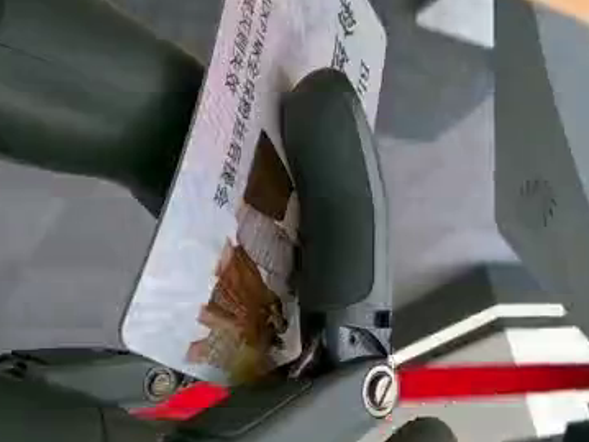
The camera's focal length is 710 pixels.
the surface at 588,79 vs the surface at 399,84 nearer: the surface at 588,79
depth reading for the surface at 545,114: 1.21 metres
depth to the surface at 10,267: 2.13 metres
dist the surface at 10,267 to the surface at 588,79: 1.66 metres
